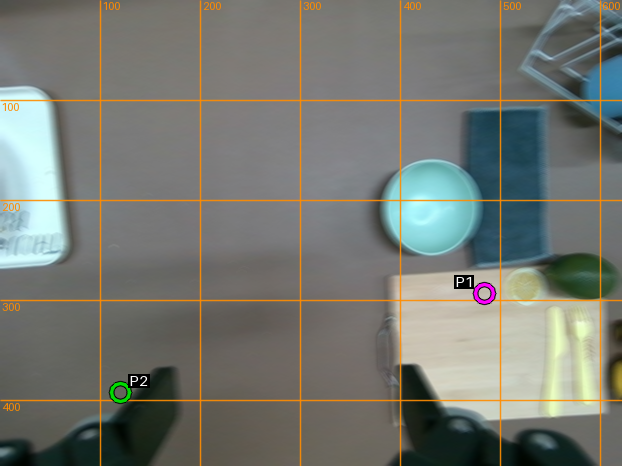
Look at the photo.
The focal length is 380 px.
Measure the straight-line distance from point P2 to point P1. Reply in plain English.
Point P2 and point P1 sit about 0.584 m from each other.

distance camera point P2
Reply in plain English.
From where the picture was taken, point P2 is about 0.582 m away.

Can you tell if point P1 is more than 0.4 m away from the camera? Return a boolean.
true

